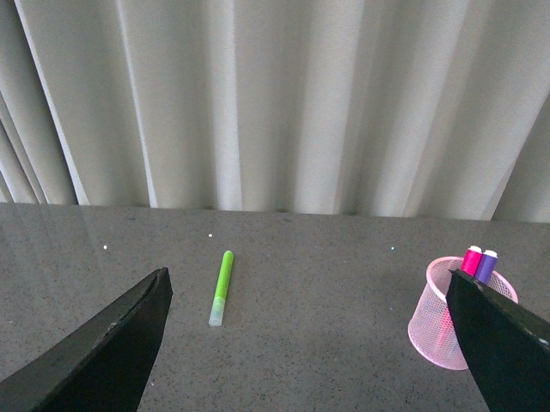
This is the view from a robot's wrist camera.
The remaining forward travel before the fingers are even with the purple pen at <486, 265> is 0.193 m.
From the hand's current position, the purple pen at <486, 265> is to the right.
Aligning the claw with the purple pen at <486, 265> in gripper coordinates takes 0.207 m right and 0.152 m down.
